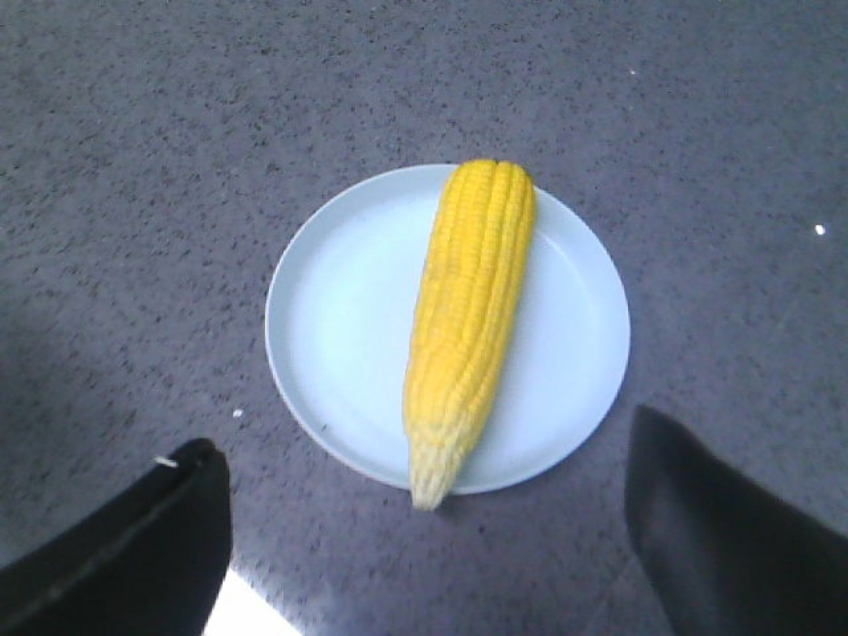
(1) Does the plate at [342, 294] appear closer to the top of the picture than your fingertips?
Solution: Yes.
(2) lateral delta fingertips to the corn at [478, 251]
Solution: Right 2.4cm.
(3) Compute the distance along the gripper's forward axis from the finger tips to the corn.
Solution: 20.4cm.
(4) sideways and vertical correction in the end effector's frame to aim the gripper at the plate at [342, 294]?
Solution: Left 4.7cm and down 4.9cm.
